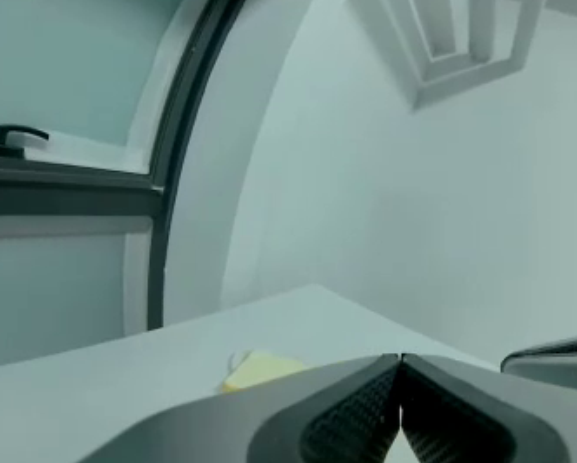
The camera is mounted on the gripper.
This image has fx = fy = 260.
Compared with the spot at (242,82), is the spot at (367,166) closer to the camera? no
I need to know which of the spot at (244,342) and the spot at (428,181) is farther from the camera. the spot at (428,181)
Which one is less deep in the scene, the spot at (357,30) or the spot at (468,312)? the spot at (357,30)
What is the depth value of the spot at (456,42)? 966 mm
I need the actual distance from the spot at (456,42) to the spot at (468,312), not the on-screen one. 1434 mm
